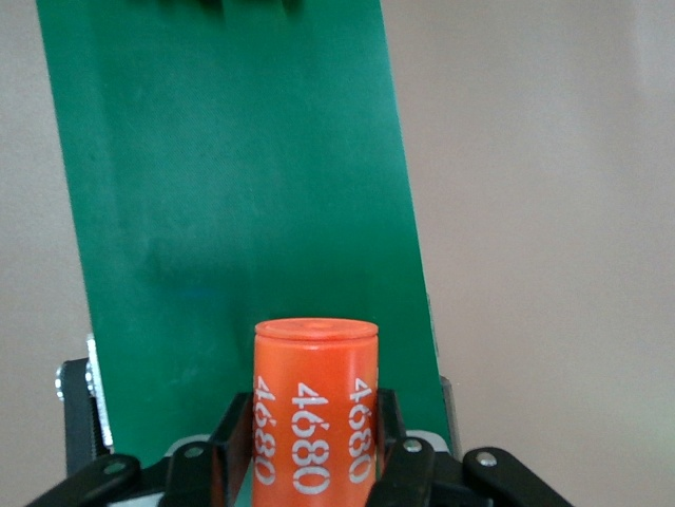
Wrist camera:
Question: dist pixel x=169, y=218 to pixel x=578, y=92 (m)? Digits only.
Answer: 0.319

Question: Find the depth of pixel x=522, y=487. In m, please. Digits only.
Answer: 0.096

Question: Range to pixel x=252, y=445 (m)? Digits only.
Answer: 0.151

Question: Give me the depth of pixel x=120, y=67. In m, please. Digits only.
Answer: 0.172

